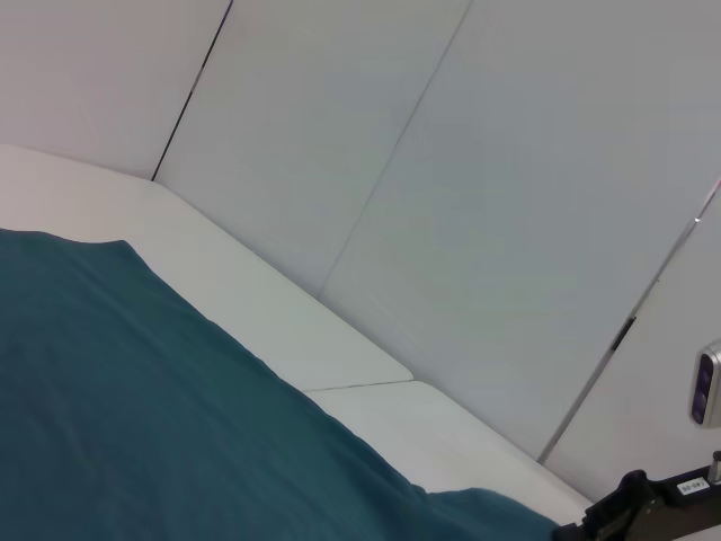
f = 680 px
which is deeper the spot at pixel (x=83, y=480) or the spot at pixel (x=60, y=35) The spot at pixel (x=60, y=35)
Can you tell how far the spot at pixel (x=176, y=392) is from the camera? 53.1 centimetres
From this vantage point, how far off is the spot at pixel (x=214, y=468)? 46.2 centimetres
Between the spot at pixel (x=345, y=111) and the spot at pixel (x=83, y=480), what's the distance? 68.6 centimetres
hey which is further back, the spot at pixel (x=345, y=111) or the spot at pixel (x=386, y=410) The spot at pixel (x=345, y=111)
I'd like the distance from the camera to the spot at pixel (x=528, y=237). 82.8 centimetres
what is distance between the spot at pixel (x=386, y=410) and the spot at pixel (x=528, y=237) 27.8 centimetres
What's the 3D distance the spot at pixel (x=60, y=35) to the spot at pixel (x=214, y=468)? 68.3 centimetres
